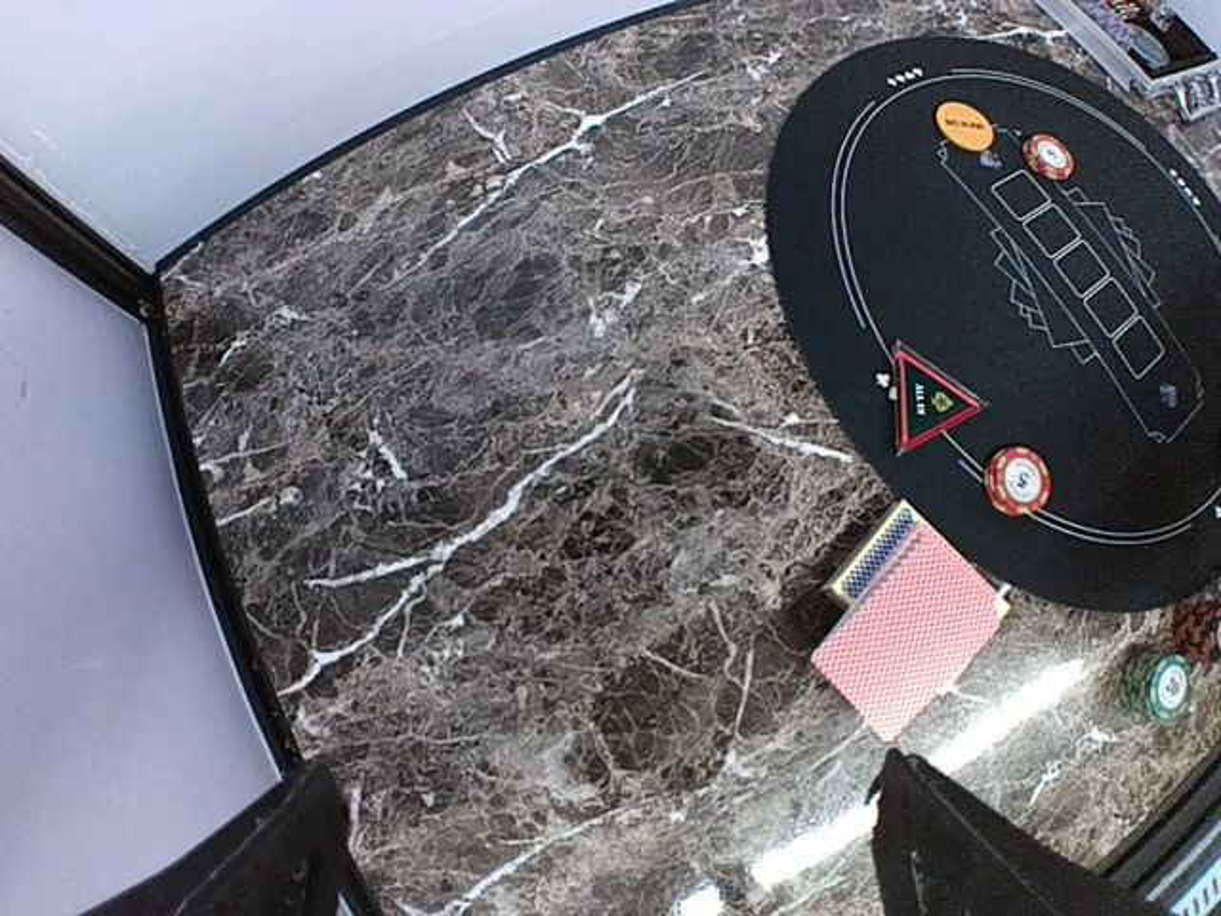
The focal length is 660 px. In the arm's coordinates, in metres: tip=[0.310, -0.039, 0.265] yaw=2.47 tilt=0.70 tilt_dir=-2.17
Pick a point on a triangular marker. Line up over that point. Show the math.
Triangular marker: at (935, 405)
Where the gripper would land: (635, 691)
Error right in the image ≈ 0.186 m
Error up in the image ≈ 0.153 m
Image right, in the arm's axes = (cos(yaw), sin(yaw)) = (cos(2.47), sin(2.47)) = (-0.783, 0.622)
Image up, in the arm's axes = (-sin(yaw), cos(yaw)) = (-0.622, -0.783)
Move = error right × image right + error up × image up = 0.186 × (-0.783, 0.622) + 0.153 × (-0.622, -0.783) = (-0.241, -0.004) m
New position = tip + move = (0.310, -0.039) + (-0.241, -0.004) = (0.069, -0.043) m
Distance to move = √((-0.241)² + (-0.004)²) = 0.241 m
Lined up to begin with (within 0.02 m)? 0.241 ≥ 0.02, so no
